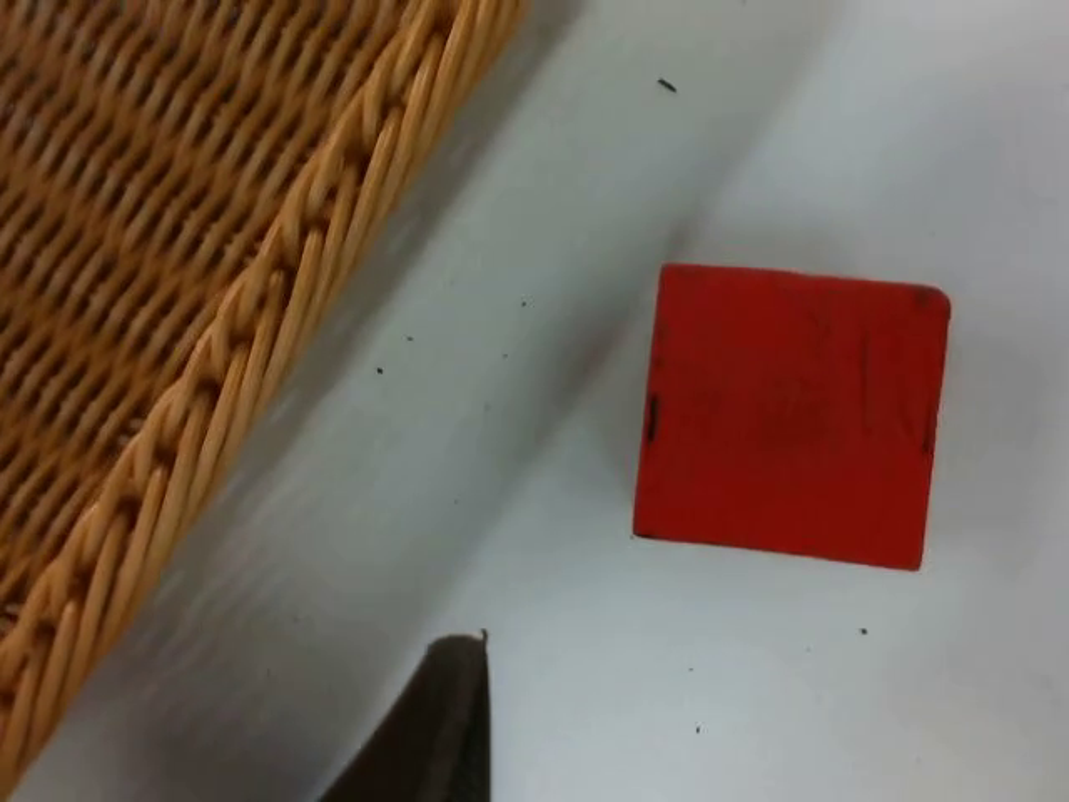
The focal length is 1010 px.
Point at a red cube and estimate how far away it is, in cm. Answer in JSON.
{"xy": [785, 416], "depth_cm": 17.4}
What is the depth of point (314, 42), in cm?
22.2
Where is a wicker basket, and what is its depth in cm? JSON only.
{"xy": [253, 335], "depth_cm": 17.2}
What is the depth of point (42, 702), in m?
0.177
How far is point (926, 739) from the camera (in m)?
0.221
